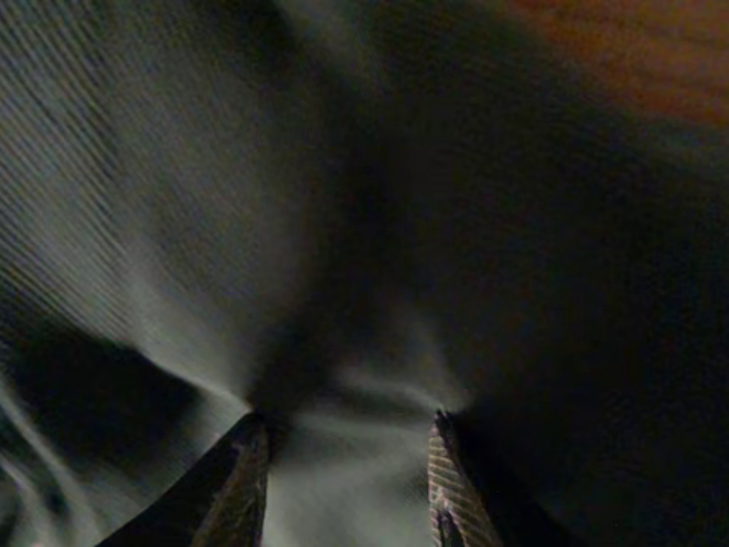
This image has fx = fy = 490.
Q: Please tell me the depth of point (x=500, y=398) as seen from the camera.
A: 3.4 inches.
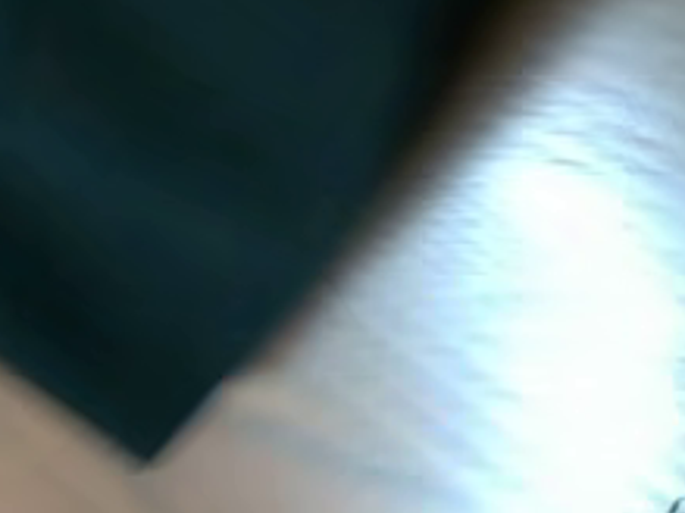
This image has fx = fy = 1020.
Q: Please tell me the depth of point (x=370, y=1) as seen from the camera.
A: 7.0 inches.
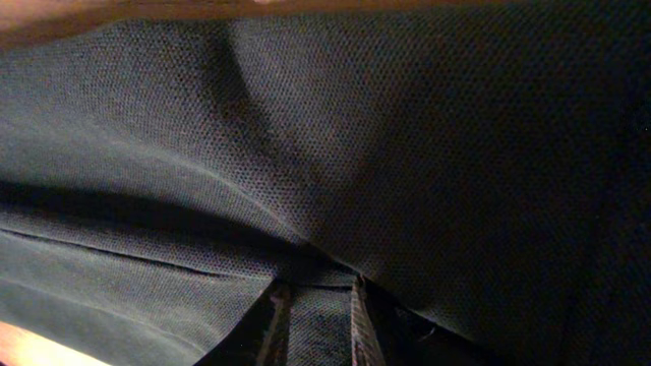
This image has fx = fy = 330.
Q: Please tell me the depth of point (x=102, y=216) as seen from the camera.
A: 4.7 inches.
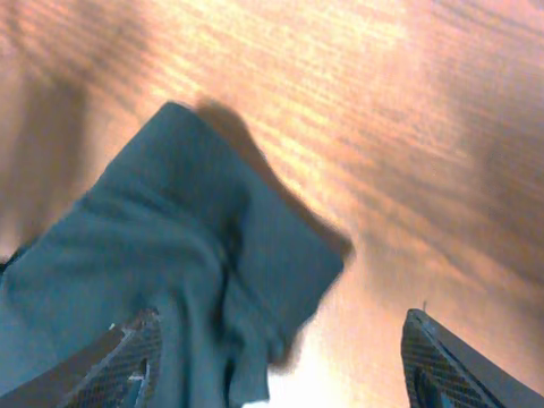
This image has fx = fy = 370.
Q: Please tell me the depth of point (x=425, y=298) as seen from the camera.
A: 9.7 inches.
